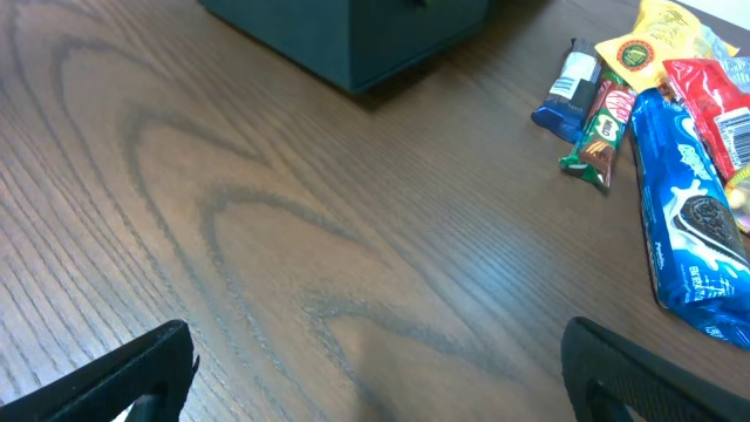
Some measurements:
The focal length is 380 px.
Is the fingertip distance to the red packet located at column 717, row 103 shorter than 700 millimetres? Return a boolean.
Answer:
true
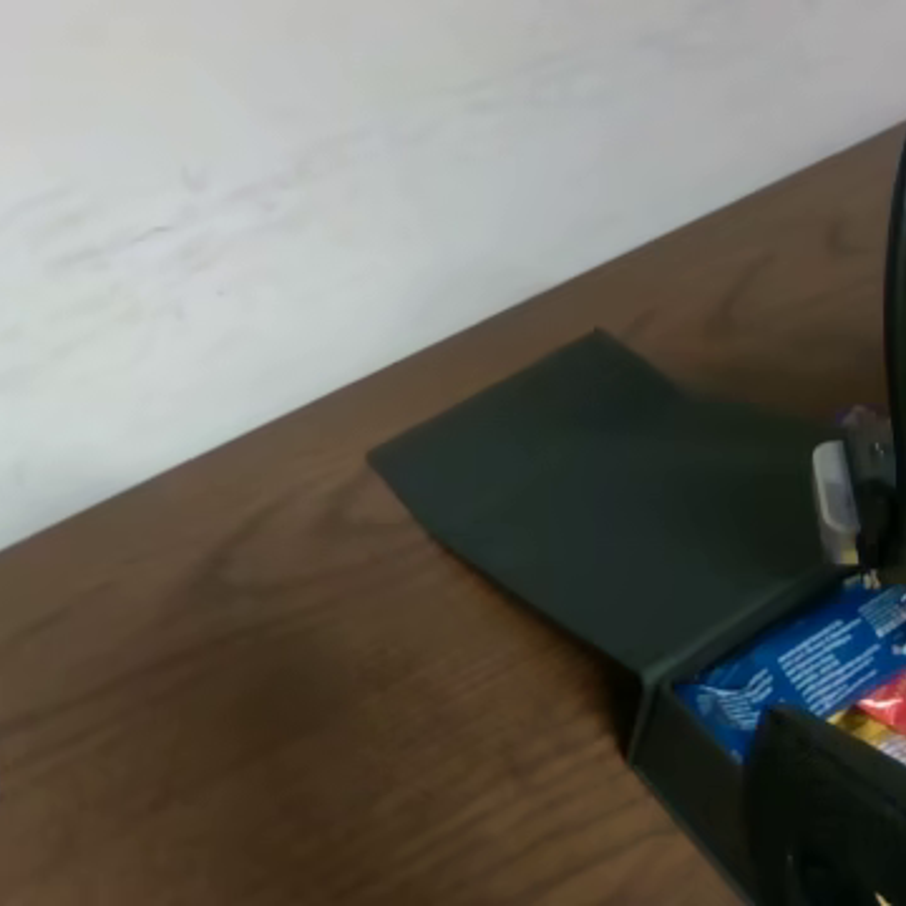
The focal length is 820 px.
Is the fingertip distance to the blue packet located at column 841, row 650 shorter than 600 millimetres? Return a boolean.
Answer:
true
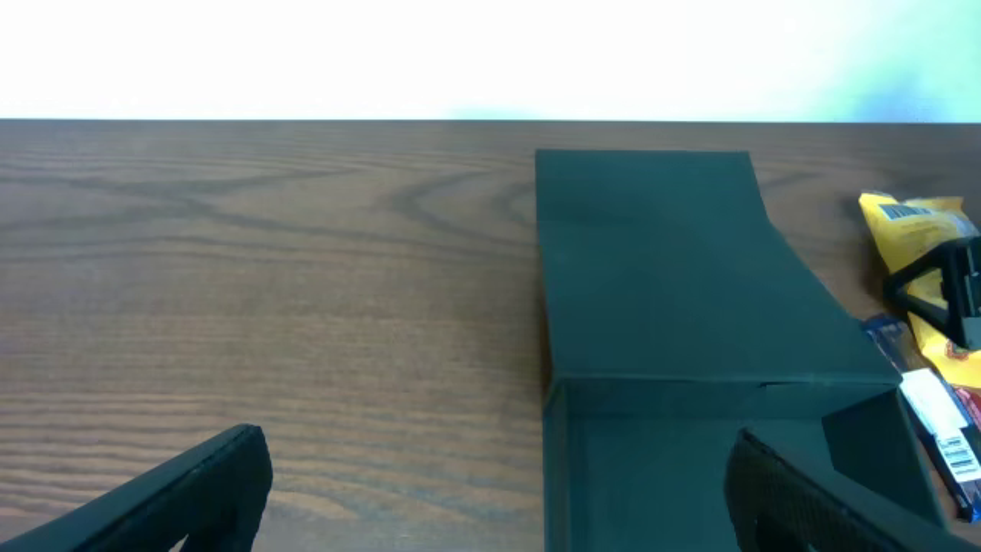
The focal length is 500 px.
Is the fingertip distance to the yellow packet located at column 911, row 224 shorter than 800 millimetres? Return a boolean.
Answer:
true
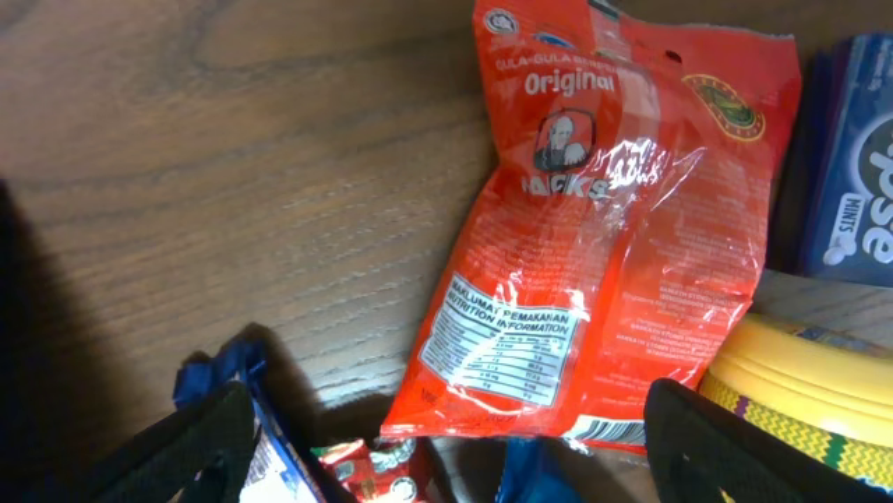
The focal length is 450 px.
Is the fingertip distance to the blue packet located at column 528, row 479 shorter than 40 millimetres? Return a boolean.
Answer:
false
